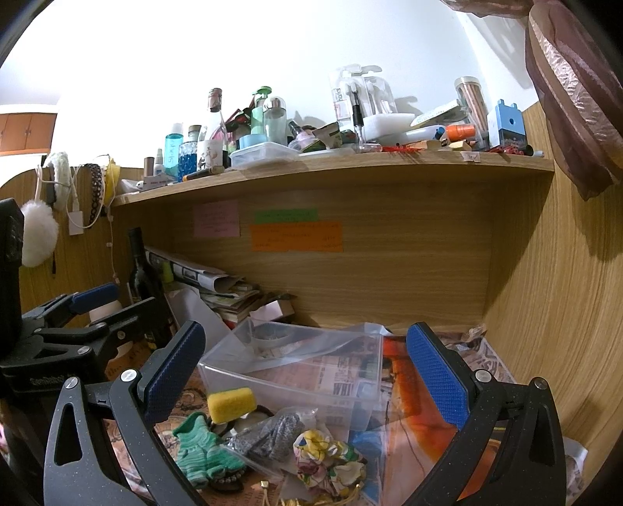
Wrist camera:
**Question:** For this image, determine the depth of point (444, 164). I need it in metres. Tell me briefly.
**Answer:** Its depth is about 0.208 meters.

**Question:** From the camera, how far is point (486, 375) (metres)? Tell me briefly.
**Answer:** The depth is 0.060 meters.

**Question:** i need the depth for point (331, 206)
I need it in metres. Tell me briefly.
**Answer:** I'd estimate 0.470 meters.

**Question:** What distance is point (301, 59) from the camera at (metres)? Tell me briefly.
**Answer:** Its depth is about 0.430 meters.

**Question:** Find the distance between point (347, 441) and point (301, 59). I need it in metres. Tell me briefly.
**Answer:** Estimated: 0.737 meters.

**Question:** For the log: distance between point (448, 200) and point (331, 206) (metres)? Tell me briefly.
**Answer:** I get 0.236 meters.

